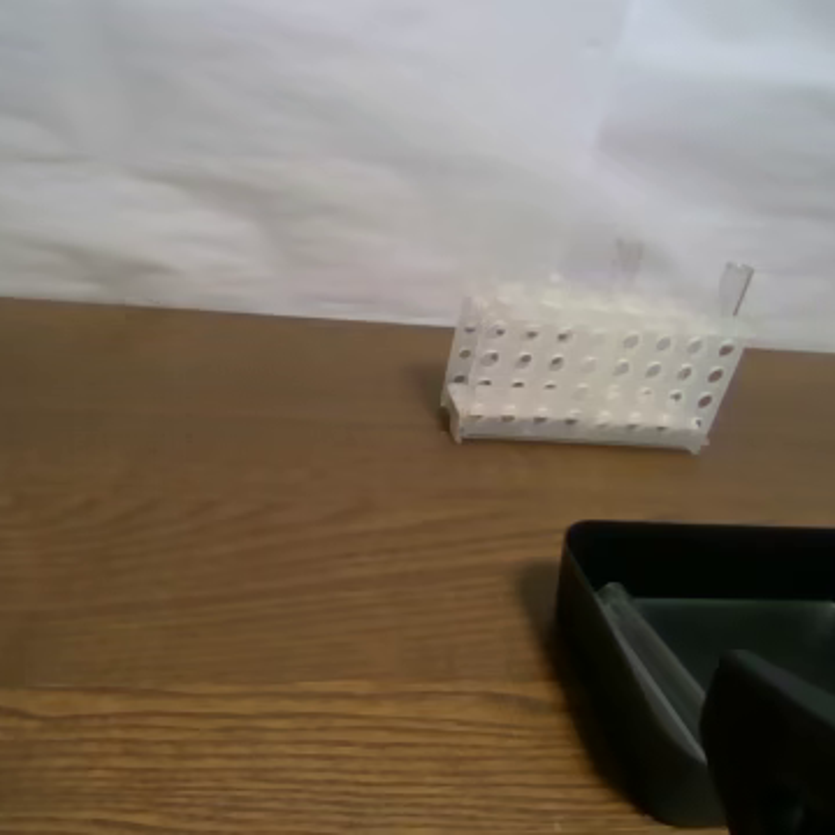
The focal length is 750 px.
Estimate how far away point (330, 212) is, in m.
0.601
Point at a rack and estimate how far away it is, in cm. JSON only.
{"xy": [592, 369], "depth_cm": 48.5}
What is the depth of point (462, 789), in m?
0.276
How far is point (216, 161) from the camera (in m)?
0.572
